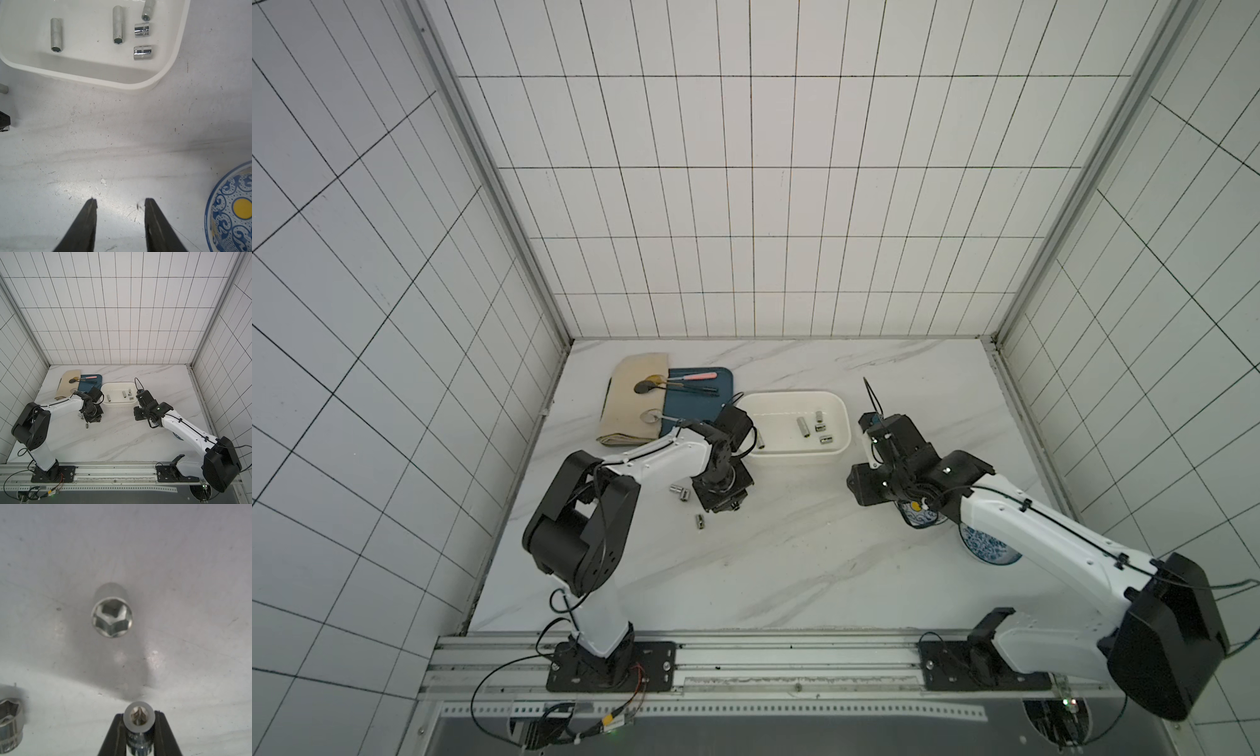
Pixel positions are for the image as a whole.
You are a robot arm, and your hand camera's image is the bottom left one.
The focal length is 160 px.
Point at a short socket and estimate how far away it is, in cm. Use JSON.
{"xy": [4, 726], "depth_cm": 8.0}
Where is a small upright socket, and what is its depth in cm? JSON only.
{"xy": [139, 743], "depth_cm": 7.9}
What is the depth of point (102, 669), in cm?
9.2
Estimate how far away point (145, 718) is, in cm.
8.3
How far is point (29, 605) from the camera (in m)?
0.068
